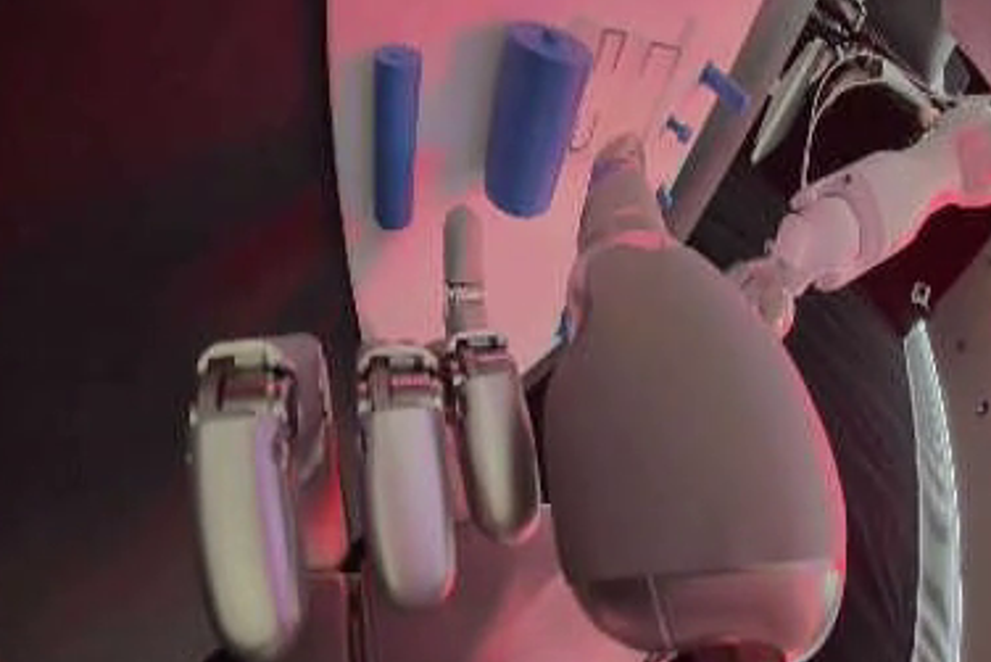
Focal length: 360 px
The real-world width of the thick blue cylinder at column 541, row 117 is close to 3.2 cm.
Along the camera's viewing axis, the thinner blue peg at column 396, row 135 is 9.8 cm out.
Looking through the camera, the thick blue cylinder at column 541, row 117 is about 12.3 cm away.
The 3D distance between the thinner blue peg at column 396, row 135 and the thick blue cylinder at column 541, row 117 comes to 5.2 cm.
